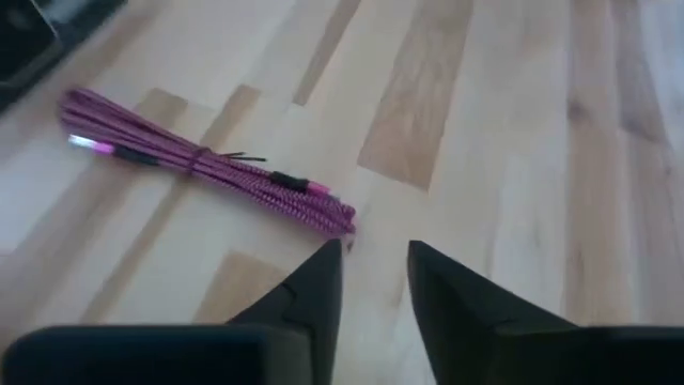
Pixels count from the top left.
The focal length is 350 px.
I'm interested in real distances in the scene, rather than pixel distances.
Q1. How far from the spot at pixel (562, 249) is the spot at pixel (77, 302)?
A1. About 26.3 cm

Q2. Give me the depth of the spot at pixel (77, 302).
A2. About 16.5 cm

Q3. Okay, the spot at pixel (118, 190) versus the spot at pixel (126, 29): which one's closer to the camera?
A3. The spot at pixel (118, 190)

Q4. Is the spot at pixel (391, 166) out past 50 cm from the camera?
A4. No

